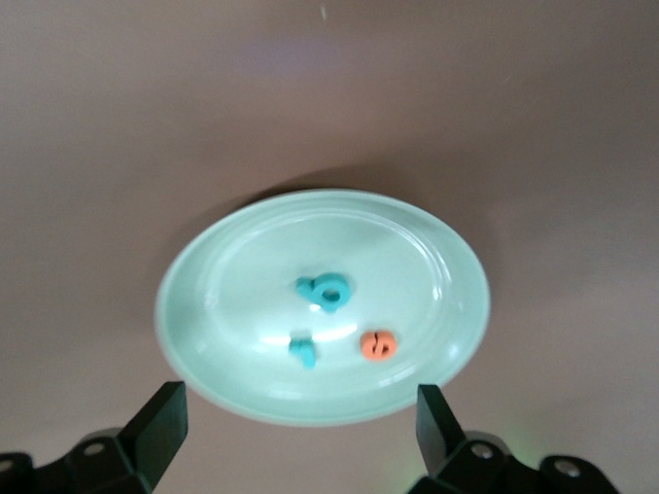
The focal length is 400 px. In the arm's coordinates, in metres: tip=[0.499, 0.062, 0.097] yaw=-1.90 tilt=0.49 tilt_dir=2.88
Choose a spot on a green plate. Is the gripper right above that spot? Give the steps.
Green plate: pixel (227, 298)
Going straight down, the gripper lands at: (306, 262)
Offset right in the picture ≈ -0.051 m
Offset up in the picture ≈ -0.026 m
Picture right, in the arm's axes = (cos(yaw), sin(yaw)) = (cos(-1.90), sin(-1.90)) = (-0.323, -0.946)
Picture up, in the arm's axes = (-sin(yaw), cos(yaw)) = (0.946, -0.323)
Move = offset right × picture right + offset up × picture up = -0.051 × (-0.323, -0.946) + (-0.026) × (0.946, -0.323) = (-0.008, 0.057) m
Target = tip + move = (0.499, 0.062) + (-0.008, 0.057) = (0.491, 0.119) m
Distance to move = √((-0.008)² + 0.057²) = 0.058 m
Lined up (within 0.02 m)? 0.058 ≥ 0.02, so no
